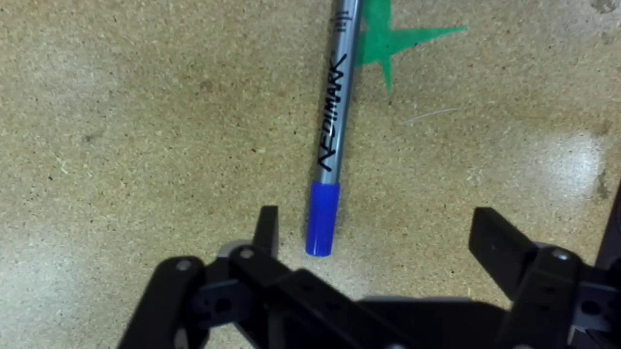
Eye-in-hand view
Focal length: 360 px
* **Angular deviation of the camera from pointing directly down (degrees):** 11 degrees
